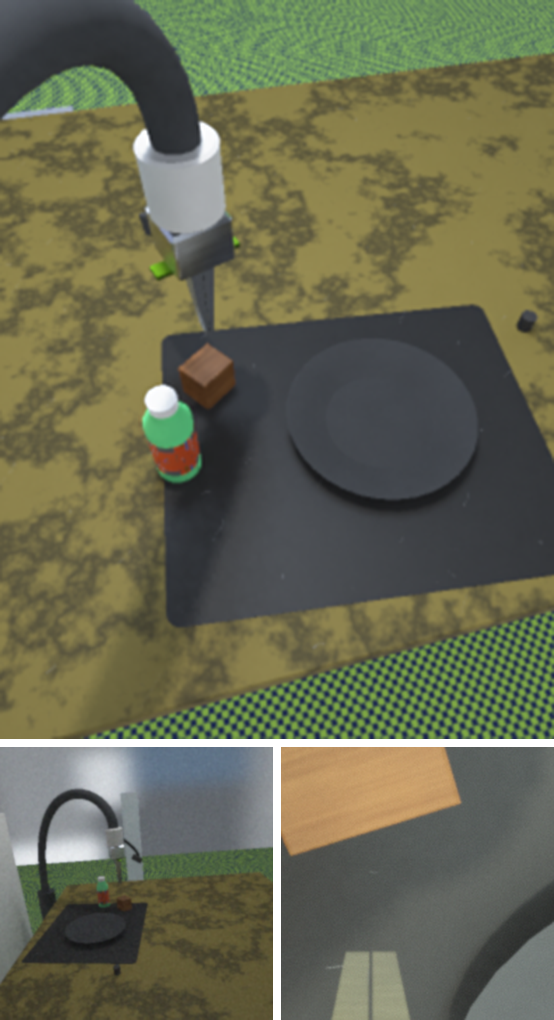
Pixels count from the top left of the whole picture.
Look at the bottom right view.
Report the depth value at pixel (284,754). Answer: That's 6.2 inches.
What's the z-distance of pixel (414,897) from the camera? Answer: It's roughly 9.8 inches from the lens.
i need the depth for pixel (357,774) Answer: The camera is 6.4 inches from pixel (357,774).
